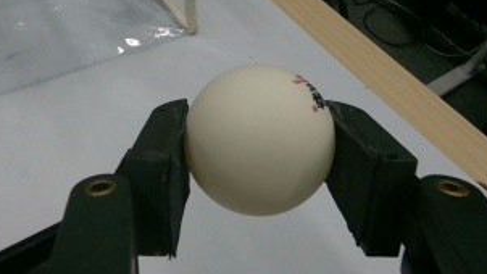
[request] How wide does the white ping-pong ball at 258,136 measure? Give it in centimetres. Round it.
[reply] 4cm
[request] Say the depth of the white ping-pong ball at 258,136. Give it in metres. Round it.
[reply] 0.08m
